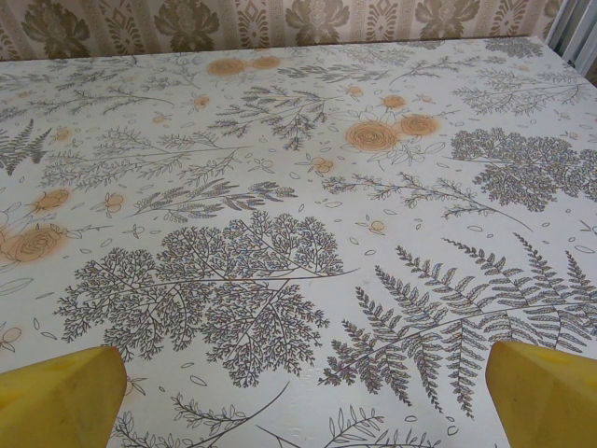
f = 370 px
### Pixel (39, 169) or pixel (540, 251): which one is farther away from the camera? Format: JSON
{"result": "pixel (39, 169)"}

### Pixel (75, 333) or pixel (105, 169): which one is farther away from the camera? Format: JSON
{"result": "pixel (105, 169)"}

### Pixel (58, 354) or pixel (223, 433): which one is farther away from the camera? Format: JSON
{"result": "pixel (58, 354)"}

